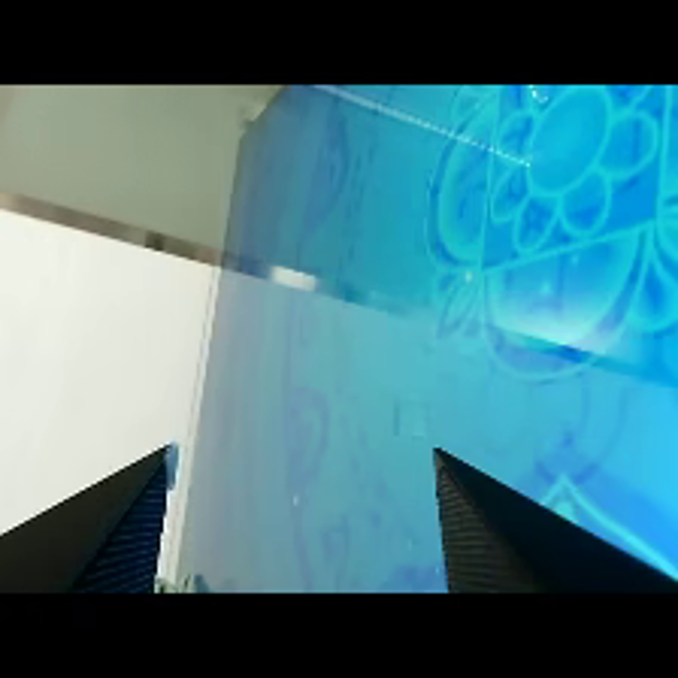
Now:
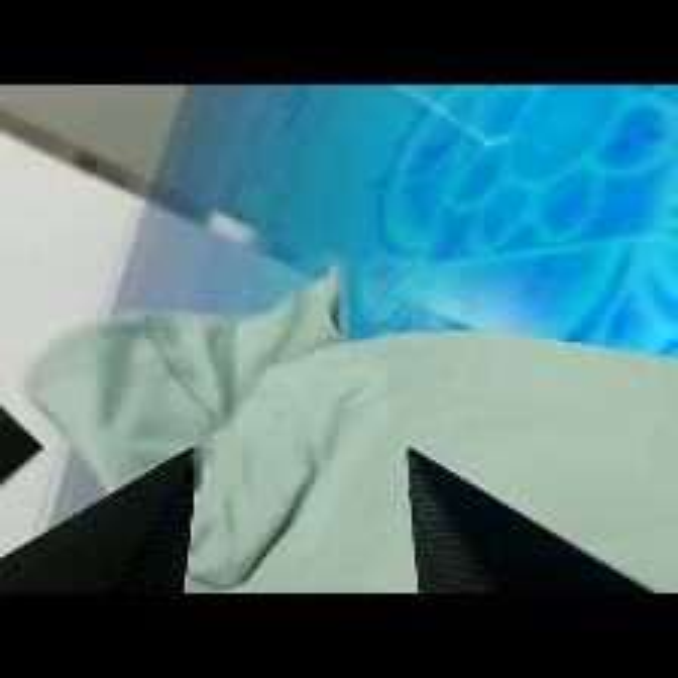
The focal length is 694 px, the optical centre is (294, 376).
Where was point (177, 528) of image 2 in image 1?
on the gripper
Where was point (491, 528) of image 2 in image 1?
on the gripper
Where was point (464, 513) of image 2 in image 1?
on the gripper
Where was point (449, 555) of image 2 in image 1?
on the gripper
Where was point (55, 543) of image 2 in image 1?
on the gripper
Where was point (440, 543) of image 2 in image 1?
on the gripper
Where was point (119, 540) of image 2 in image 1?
on the gripper
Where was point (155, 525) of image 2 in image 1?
on the gripper
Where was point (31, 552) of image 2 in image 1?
on the gripper
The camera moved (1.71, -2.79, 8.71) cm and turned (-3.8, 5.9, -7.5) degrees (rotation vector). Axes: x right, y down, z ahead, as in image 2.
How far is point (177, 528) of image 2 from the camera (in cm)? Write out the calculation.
Match in image 1: it moves with the camera, so can't triangulate
Estimated depth ≈ 14.5 cm
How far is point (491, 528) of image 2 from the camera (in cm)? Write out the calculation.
Match in image 1: it moves with the camera, so can't triangulate
Estimated depth ≈ 12.4 cm
